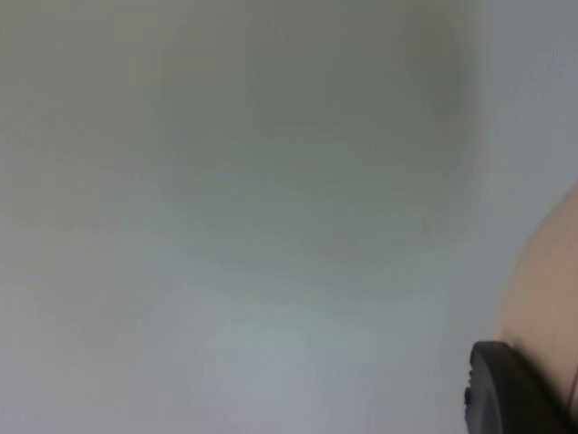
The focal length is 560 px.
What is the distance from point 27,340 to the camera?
21.9 cm

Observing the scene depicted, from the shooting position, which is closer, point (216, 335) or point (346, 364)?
point (216, 335)

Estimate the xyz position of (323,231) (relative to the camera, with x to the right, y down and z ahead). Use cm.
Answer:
(1.5, 0.6, 25.0)

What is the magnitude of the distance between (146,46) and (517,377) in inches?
7.01

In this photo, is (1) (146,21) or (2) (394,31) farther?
(2) (394,31)

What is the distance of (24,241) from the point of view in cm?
21.3

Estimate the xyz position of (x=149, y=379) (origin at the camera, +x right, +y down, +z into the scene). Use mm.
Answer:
(-59, 69, 236)

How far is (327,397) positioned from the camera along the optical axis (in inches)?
10.38

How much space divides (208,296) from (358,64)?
11.9 cm

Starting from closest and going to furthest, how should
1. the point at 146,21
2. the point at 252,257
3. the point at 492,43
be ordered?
the point at 146,21 < the point at 252,257 < the point at 492,43

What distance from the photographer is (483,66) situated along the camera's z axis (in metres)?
0.263

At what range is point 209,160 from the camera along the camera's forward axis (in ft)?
0.756

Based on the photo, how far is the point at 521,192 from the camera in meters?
0.280

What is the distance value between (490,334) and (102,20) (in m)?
0.231

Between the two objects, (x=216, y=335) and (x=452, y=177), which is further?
(x=452, y=177)

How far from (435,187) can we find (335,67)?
74 millimetres

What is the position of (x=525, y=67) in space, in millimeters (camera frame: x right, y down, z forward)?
(113, -72, 270)

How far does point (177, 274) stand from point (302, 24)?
0.116m

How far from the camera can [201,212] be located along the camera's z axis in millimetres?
232

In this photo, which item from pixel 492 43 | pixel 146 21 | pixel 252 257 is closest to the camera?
pixel 146 21

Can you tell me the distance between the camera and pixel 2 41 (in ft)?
0.662

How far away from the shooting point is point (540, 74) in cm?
27.3

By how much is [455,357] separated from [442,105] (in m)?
0.126
